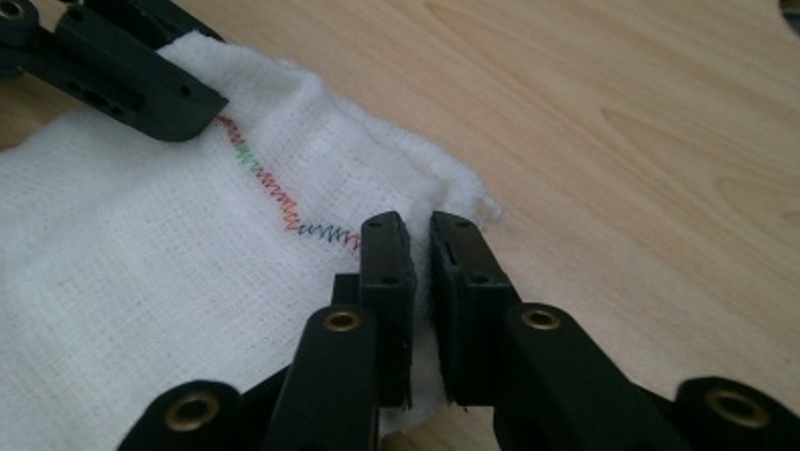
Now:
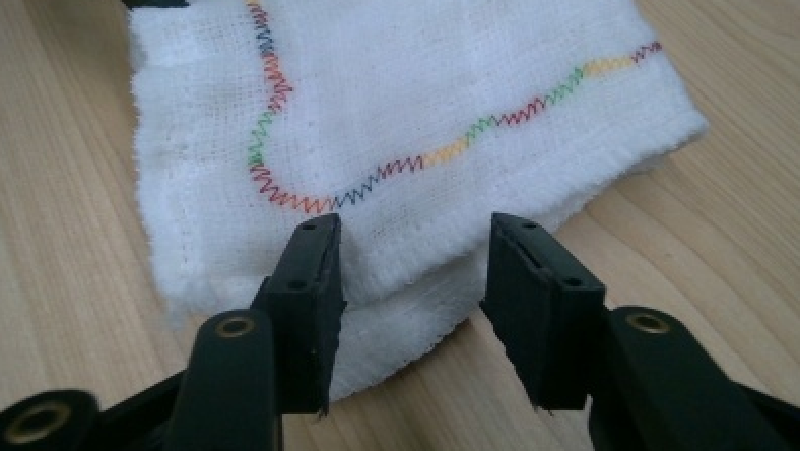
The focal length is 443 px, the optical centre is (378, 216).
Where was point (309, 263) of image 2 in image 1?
on the gripper
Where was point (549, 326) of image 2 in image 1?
on the gripper
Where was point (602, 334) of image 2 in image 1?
on the gripper
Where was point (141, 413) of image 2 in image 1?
on the gripper
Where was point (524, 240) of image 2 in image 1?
on the gripper
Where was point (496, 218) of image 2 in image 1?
on the gripper
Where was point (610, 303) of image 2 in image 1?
on the gripper
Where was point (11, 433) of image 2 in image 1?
on the gripper
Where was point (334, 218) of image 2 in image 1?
on the gripper
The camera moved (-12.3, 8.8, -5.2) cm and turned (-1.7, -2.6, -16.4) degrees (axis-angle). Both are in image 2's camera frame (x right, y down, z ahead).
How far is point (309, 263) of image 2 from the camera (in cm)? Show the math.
Same point in image 1: it moves with the camera, so can't triangulate
Depth by eye ≈ 7.3 cm
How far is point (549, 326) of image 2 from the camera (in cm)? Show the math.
Same point in image 1: it moves with the camera, so can't triangulate
Depth by eye ≈ 6.8 cm
